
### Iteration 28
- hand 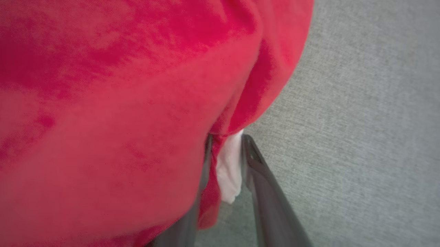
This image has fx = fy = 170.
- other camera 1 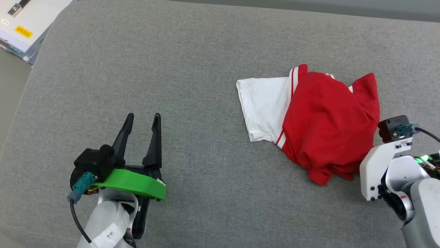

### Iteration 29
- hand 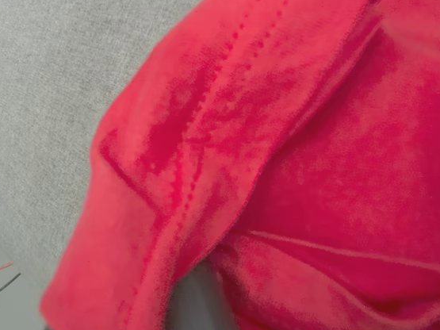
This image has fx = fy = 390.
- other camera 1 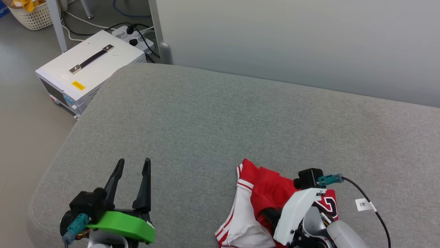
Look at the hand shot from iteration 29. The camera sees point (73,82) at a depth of 21.9 cm.
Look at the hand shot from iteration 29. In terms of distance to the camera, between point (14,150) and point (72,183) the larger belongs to point (14,150).
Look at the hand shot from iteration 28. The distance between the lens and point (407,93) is 10.3 cm.
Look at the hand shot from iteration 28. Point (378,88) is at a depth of 10.1 cm.
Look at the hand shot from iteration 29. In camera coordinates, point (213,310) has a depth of 6.6 cm.
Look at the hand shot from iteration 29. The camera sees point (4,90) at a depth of 26.5 cm.
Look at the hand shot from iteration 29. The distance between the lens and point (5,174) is 25.0 cm.
